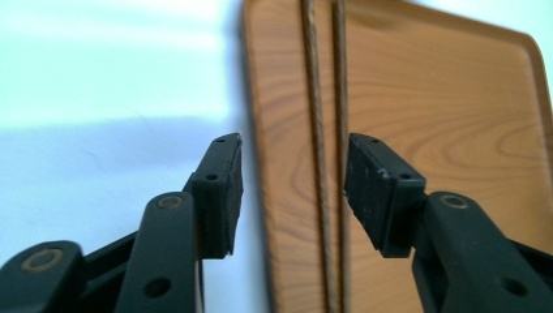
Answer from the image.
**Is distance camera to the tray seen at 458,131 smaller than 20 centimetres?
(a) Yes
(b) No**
(b) No

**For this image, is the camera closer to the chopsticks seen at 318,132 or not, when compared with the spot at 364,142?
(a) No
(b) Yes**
(a) No

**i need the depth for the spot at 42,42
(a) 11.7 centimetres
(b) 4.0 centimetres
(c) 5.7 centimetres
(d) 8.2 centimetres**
(a) 11.7 centimetres

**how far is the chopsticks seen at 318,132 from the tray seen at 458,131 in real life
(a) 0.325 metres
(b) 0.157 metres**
(b) 0.157 metres

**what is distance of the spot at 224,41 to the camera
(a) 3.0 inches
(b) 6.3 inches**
(b) 6.3 inches

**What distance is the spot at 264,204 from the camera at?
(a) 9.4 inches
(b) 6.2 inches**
(b) 6.2 inches

